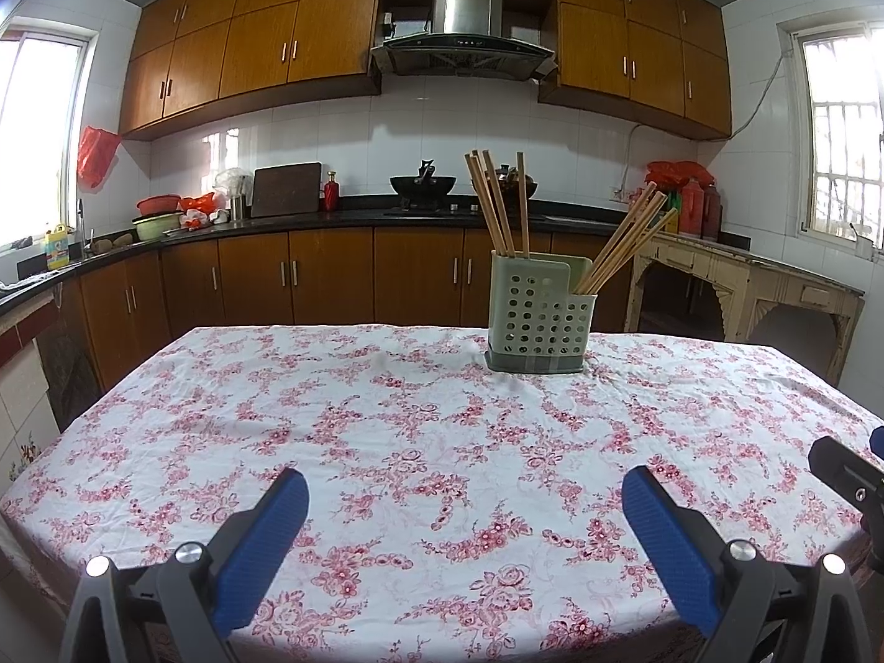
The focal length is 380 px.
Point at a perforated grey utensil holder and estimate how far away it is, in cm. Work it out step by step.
Position in the image: (538, 322)
Edge pixels: (489, 310), (591, 317)
Apparent span = sqrt((591 - 489)**2 + (317 - 310)**2) = 102 px
Real span ~ 13.0 cm
Distance = focal length * real span / apparent span = 380 * 13.0 / 102 = 48.4 cm
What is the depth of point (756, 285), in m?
0.857
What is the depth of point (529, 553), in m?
0.228
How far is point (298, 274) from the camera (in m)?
1.531
